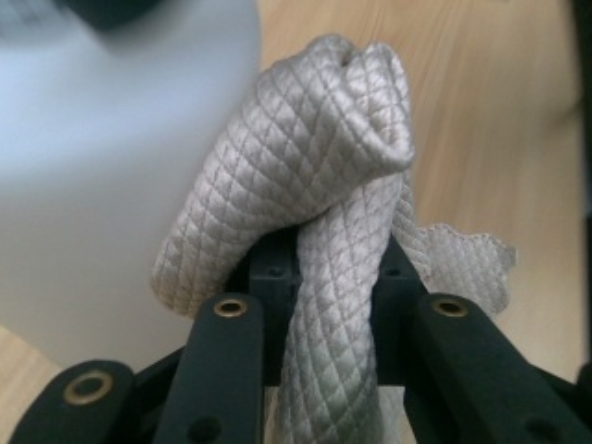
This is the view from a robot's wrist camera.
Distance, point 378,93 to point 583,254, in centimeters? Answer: 18.6
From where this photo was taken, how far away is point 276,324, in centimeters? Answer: 7.5
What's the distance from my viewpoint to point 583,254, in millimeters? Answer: 205
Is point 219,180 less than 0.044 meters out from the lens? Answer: no
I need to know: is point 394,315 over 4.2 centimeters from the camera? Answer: yes
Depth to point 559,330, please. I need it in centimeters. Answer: 17.8
